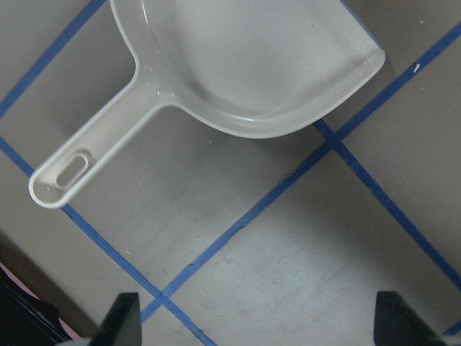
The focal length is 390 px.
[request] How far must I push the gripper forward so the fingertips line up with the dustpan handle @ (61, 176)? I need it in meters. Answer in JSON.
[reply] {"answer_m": 0.155}
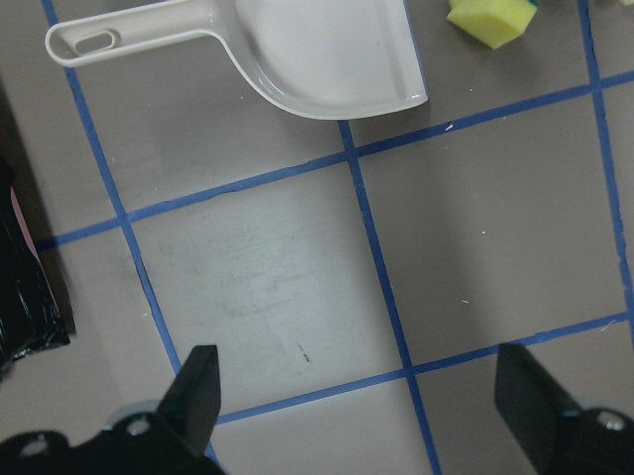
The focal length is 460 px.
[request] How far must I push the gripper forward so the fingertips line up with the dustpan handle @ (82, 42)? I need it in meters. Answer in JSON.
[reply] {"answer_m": 0.243}
